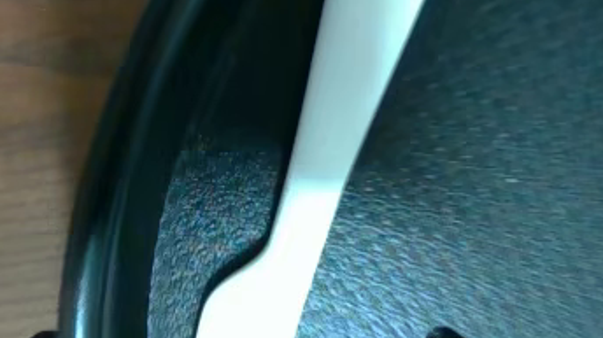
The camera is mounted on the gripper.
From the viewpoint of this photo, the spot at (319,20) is 4.9 inches away.
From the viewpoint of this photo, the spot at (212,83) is 4.9 inches away.
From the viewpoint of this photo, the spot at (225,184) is 5.1 inches away.
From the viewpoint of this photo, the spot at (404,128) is 5.2 inches away.
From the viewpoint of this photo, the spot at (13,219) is 5.2 inches away.
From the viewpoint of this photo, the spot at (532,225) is 5.5 inches away.
